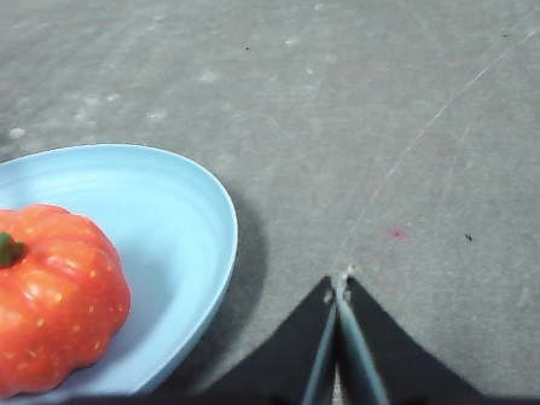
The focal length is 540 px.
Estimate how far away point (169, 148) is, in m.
0.37
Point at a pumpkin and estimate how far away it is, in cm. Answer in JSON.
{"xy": [28, 299], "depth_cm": 20.0}
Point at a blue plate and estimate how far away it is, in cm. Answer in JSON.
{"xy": [191, 210], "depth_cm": 30.2}
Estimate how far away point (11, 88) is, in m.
0.46
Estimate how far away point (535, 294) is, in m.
0.25
